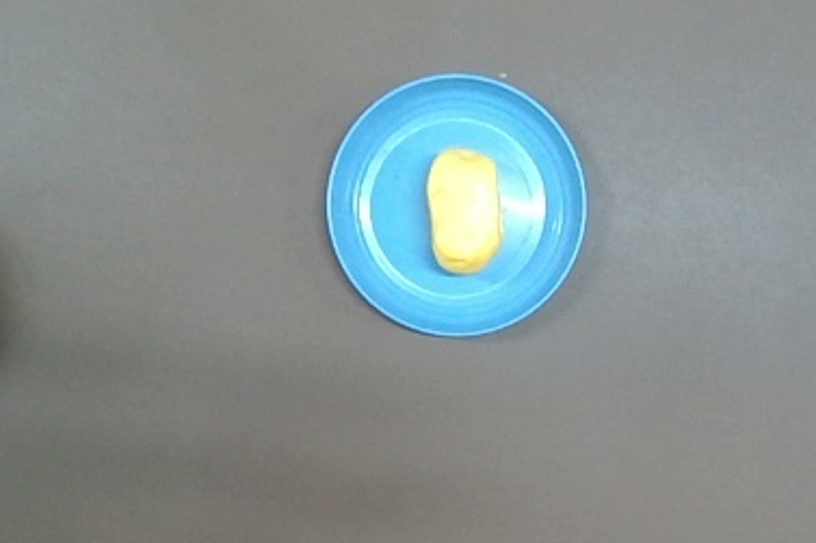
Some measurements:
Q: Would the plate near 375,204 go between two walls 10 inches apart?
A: Yes
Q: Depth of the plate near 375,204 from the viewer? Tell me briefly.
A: I'd say 25.6 inches.
